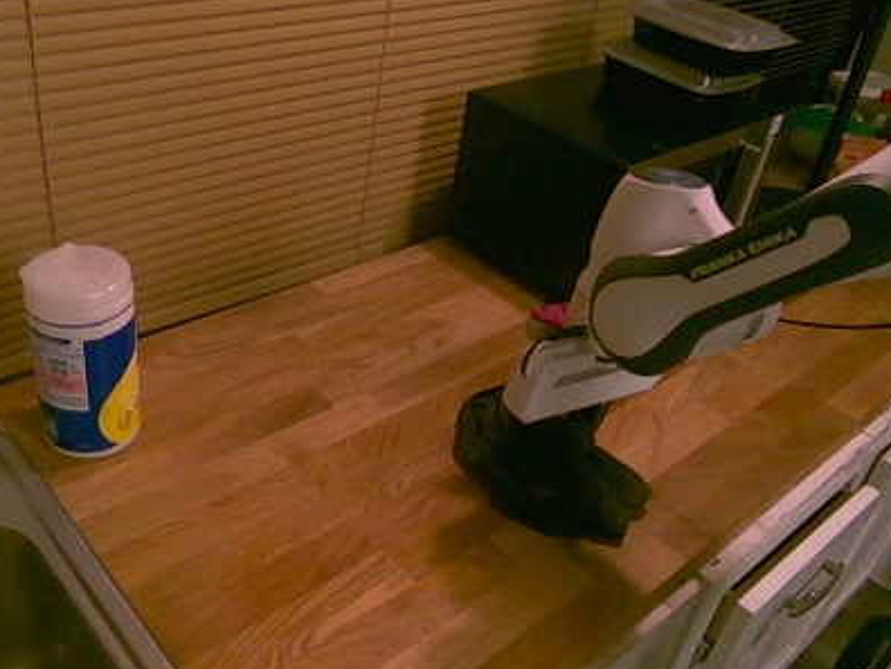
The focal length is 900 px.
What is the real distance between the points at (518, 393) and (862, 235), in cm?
35.7
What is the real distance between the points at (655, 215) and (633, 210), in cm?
2.0
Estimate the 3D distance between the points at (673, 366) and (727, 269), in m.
0.094
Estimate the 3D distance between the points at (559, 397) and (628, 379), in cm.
9.6
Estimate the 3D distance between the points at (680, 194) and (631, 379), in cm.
23.0
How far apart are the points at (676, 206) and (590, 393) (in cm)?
21.8
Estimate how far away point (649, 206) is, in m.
0.785
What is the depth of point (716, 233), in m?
0.765
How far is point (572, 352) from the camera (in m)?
0.862
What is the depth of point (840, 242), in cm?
59.5
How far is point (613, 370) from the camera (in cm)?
90.9
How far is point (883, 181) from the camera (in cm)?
58.1
